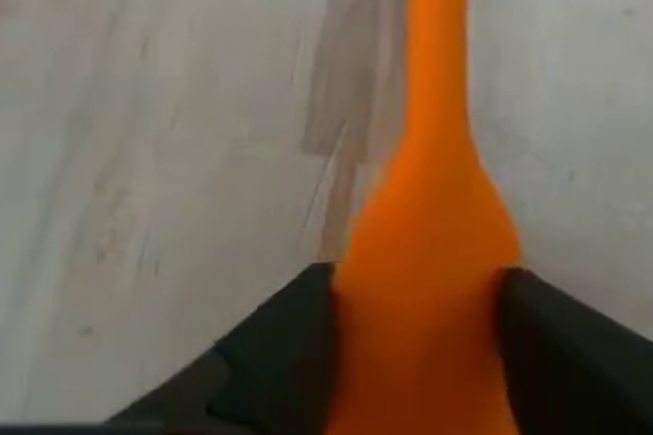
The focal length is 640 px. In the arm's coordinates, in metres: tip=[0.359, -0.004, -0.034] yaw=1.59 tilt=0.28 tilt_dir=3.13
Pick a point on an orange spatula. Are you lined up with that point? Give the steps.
Orange spatula: at (426, 295)
Where the gripper would land: (416, 293)
Offset right in the picture ≈ 0.001 m
Offset up in the picture ≈ 0.003 m
Picture right, in the arm's axes = (cos(yaw), sin(yaw)) = (cos(1.59), sin(1.59)) = (-0.019, 1.000)
Picture up, in the arm's axes = (-sin(yaw), cos(yaw)) = (-1.000, -0.019)
Move = offset right · picture right + offset up · picture up = 0.001 · (-0.019, 1.000) + 0.003 · (-1.000, -0.019) = (-0.003, 0.001) m
Goal = tip + move = (0.359, -0.004) + (-0.003, 0.001) = (0.356, -0.003) m
Length of the move = √((-0.003)² + 0.001²) = 0.003 m
Lined up (within 0.02 m)? 0.003 < 0.02, so yes
